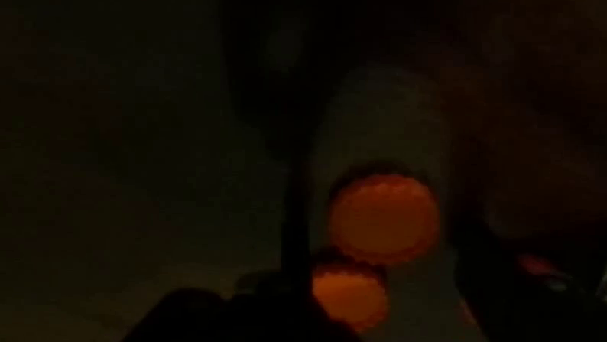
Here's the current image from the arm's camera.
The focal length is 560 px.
<question>what is distance of the point at [197, 141] to the camera
Tell me briefly.</question>
<answer>Somewhere near 150 mm.</answer>
<question>What's the depth of the point at [585, 53] in this frame? Answer in a sentence.</question>
<answer>Its depth is about 130 mm.</answer>
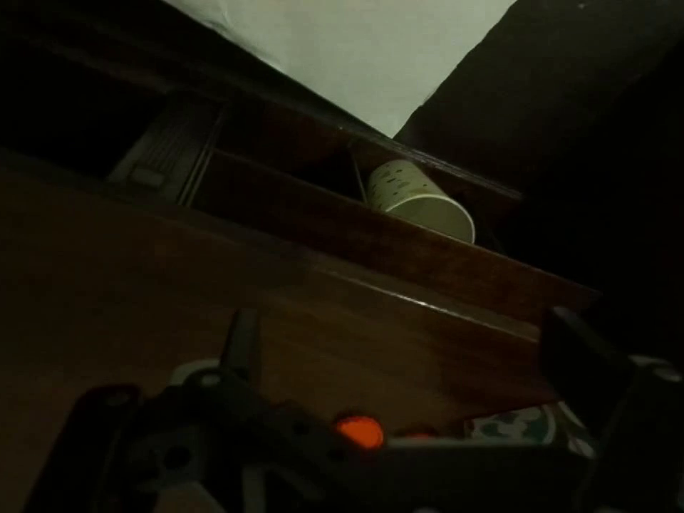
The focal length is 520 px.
<question>what is distance of the point at [85, 49] to the camera
Tell me briefly.</question>
<answer>Somewhere near 423 mm.</answer>
<question>What's the depth of the point at [260, 258] in this frame? Answer in a sentence.</question>
<answer>Its depth is about 251 mm.</answer>
